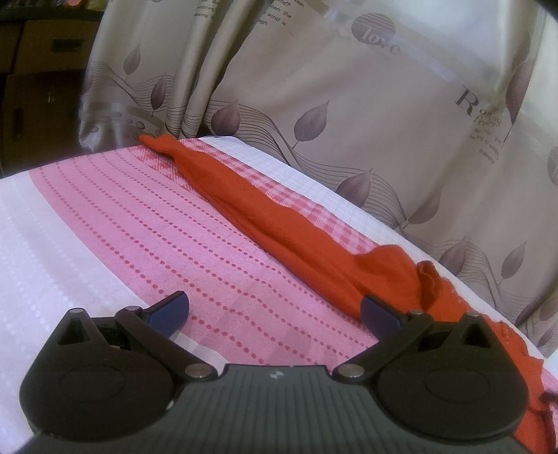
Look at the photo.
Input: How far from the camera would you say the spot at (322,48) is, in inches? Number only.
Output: 15.0
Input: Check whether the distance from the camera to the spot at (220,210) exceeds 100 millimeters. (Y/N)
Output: Y
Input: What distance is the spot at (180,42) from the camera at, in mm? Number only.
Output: 409
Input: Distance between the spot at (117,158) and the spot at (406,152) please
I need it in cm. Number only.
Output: 46.1
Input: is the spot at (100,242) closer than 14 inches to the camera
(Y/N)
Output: Y
